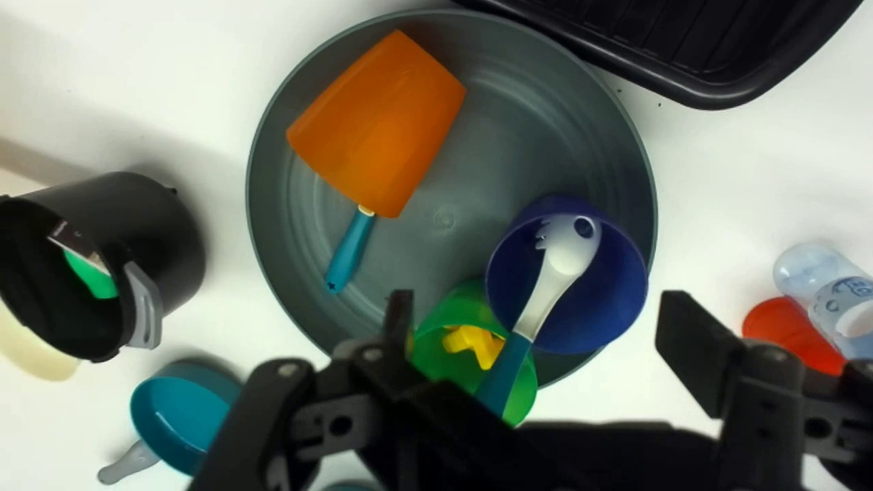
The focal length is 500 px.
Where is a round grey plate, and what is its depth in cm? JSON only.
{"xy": [543, 140], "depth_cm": 30.6}
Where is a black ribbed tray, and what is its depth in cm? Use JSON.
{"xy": [707, 52], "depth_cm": 27.1}
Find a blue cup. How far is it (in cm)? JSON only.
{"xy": [598, 307], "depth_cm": 28.2}
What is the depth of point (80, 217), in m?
0.302
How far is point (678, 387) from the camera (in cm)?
35.6
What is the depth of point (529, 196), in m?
0.320
